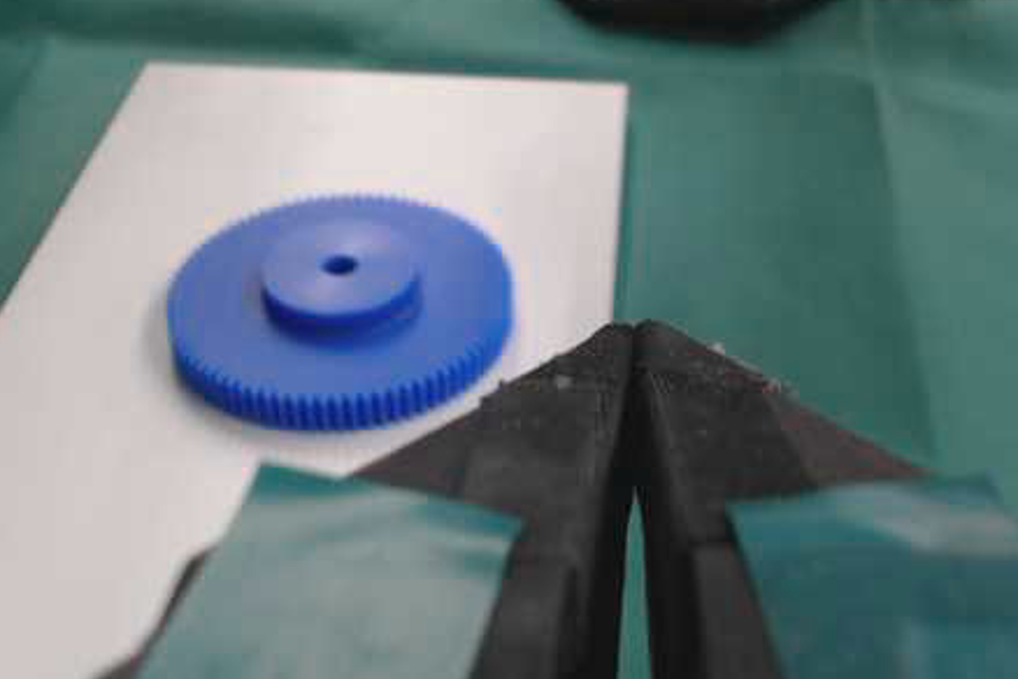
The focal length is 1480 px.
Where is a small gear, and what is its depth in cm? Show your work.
Position in the image: (347, 312)
Edges: (168, 323), (509, 303)
Size in pixels = √((509 − 168)² + (323 − 303)²) = 342 px
Physical size ≈ 11.5 cm
Distance = focal length × physical size / size in pixels = 1480 × 11.5 / 342 = 49.8 cm
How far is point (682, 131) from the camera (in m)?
0.630
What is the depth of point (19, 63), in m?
0.676
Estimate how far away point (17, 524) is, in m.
0.442
